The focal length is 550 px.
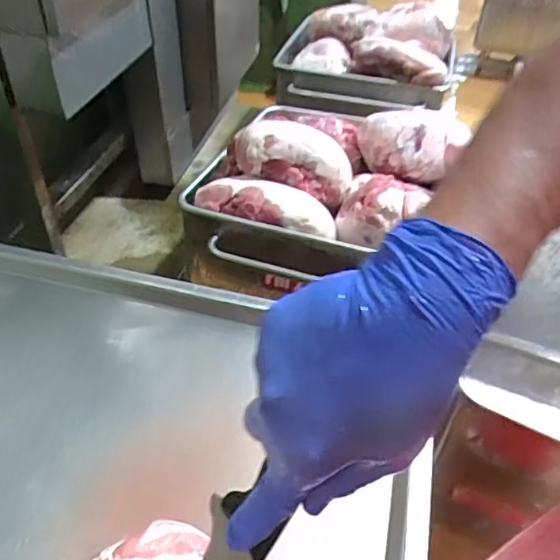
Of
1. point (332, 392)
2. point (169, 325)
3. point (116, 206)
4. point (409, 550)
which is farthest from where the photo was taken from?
point (116, 206)

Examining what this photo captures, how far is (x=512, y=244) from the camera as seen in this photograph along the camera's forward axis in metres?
0.254

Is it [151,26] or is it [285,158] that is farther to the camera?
[151,26]

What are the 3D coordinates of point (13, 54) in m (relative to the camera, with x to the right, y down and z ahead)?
(-0.593, -0.500, 1.218)

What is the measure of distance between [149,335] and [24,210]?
90.3 centimetres

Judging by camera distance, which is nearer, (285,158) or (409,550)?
(409,550)

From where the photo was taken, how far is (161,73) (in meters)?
1.773

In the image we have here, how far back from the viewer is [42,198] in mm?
1517

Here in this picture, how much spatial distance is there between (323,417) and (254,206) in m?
0.992

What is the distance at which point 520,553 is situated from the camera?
317mm

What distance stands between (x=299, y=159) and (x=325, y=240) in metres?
0.201

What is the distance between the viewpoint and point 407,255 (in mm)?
251

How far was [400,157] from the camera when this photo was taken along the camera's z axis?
1356 millimetres

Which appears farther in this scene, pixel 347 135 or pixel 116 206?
pixel 116 206

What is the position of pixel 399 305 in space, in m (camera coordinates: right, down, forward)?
(0.052, 0.011, 0.239)

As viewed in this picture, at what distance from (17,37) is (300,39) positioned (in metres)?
1.177

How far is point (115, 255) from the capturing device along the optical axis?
191.9 cm

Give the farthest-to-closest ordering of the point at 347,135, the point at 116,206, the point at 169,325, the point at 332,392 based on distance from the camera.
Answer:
the point at 116,206, the point at 347,135, the point at 169,325, the point at 332,392

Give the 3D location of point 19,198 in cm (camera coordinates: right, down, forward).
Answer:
(-71.6, -22.5, 150.5)

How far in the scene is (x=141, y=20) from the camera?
1605mm

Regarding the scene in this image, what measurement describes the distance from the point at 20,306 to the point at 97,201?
4.143ft

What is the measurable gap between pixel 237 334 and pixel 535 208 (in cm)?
60.8

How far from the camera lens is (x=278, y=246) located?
1233 mm
